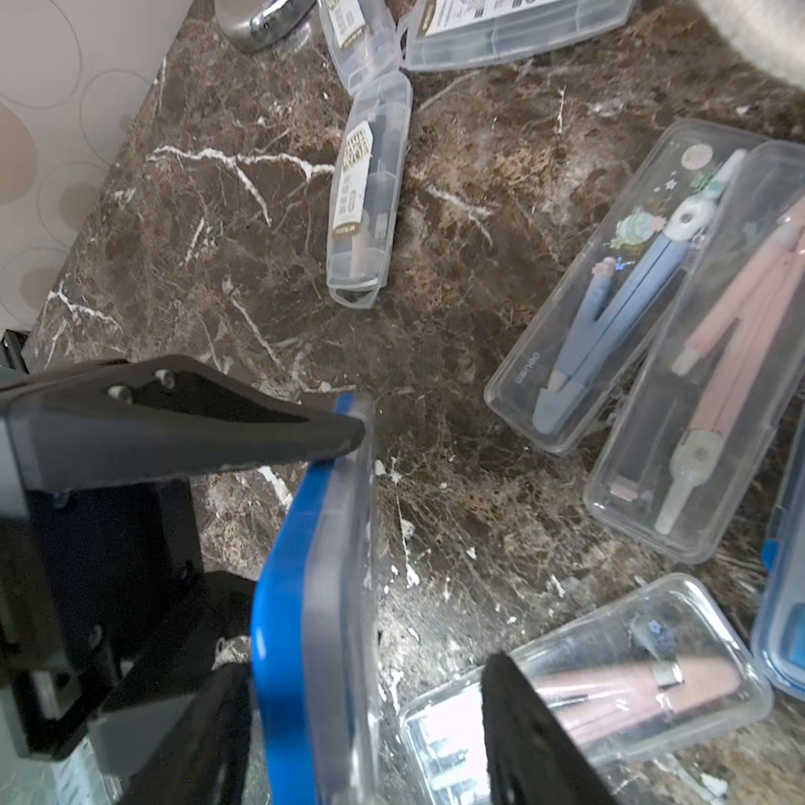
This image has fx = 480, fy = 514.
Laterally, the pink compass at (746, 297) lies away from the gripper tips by 13.9 cm to the right.
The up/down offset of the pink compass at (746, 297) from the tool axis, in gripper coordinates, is 4.5 cm up.
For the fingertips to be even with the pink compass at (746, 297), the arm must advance 11.1 cm.
